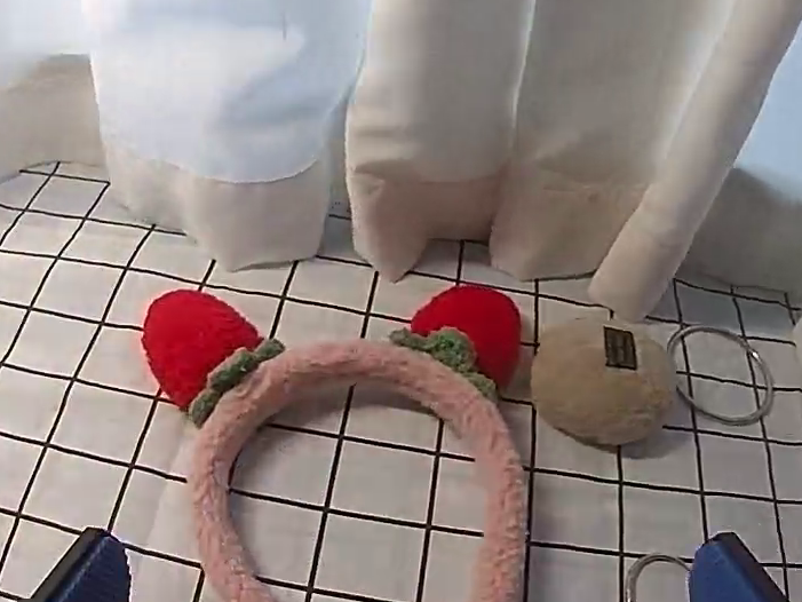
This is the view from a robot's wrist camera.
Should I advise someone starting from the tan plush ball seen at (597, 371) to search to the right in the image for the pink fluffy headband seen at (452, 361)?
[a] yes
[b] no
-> b
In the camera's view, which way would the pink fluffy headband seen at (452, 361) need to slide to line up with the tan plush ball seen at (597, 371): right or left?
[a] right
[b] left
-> a
